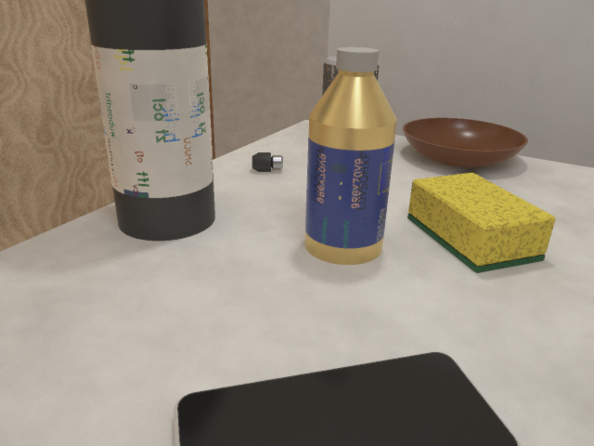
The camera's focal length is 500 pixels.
* **the spot at (422, 242) range from camera:** 433 mm.
* **the spot at (303, 74) range from camera:** 2768 mm.
* **camera depth of the bowl near (465, 139):** 685 mm.
* **camera-to-sponge near (480, 221) distance:** 381 mm.
* **farther-by the plug near (266, 162) vs the spot at (332, 111):** 215 mm.
* **range to the spot at (89, 118):** 814 mm.
* **the bottle near (349, 163) camera distance:** 359 mm.
